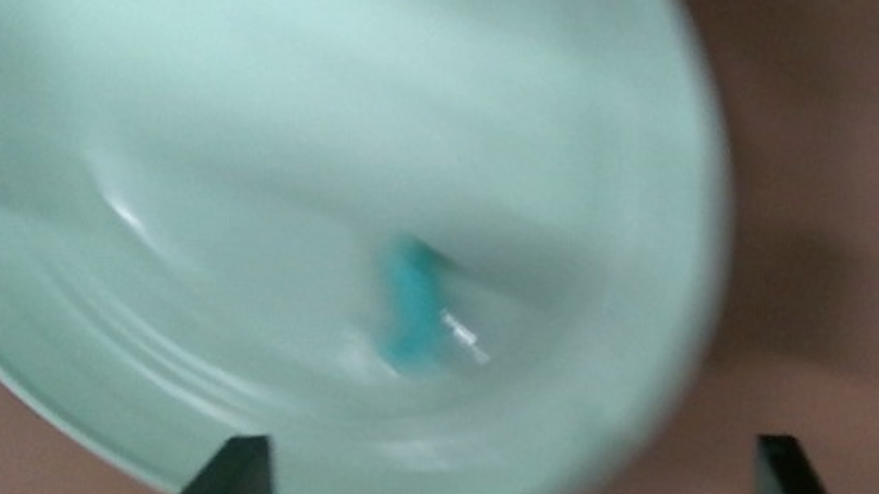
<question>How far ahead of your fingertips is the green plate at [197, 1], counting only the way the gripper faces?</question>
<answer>2.6 centimeters</answer>
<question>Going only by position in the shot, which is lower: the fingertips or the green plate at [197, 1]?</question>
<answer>the fingertips</answer>
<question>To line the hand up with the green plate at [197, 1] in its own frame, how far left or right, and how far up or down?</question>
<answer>left 7.1 centimeters, then up 9.1 centimeters</answer>
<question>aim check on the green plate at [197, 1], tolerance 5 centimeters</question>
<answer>no</answer>
